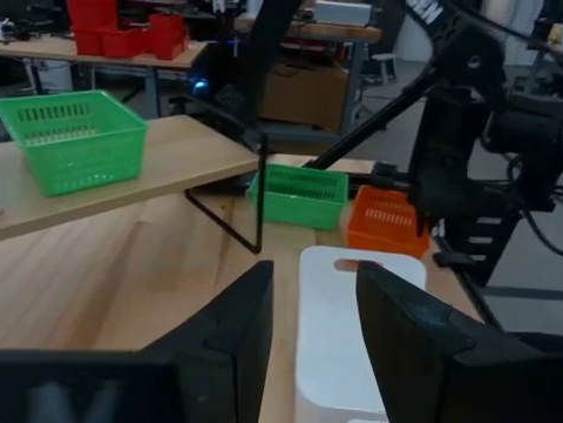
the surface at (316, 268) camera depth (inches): 16.9
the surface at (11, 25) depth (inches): 89.2
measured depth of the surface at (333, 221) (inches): 23.7
